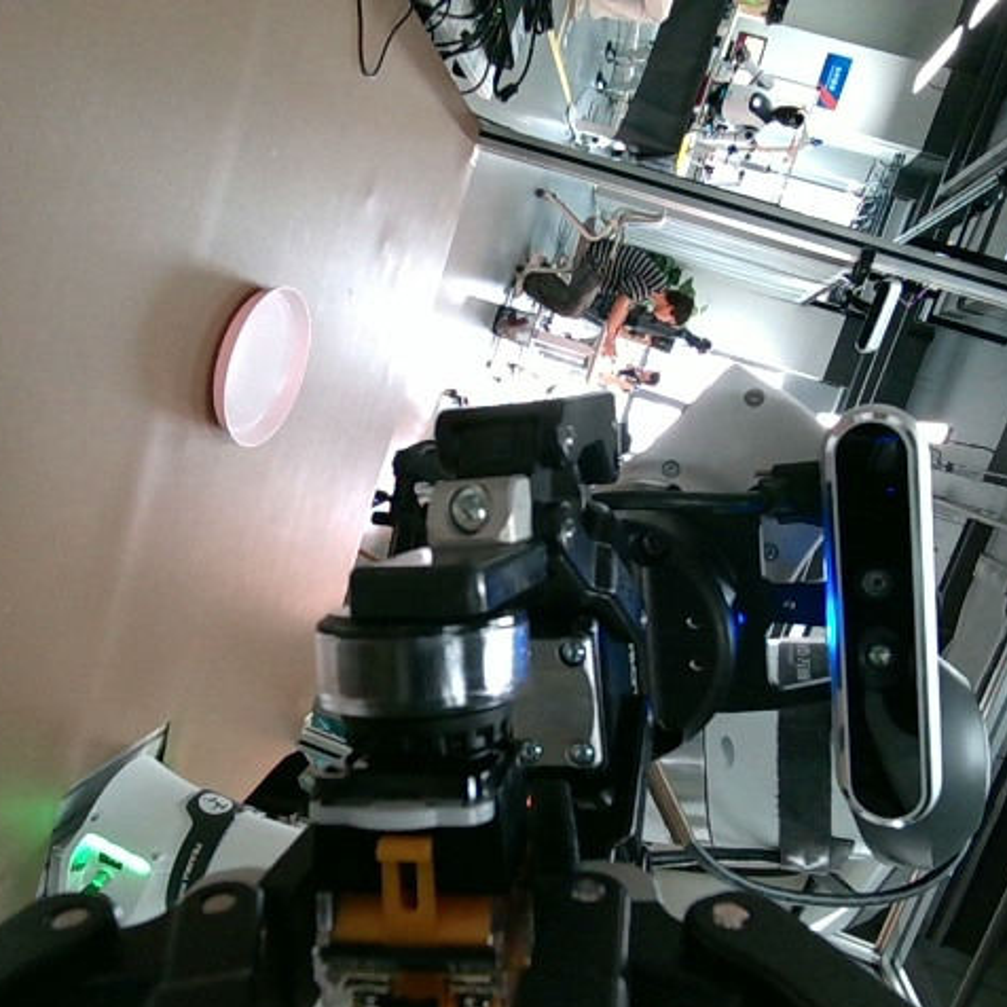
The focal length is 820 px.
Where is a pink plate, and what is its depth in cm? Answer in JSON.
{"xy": [265, 350], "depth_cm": 91.3}
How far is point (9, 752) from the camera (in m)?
0.720
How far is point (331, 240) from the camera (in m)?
1.014
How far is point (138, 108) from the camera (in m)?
0.613
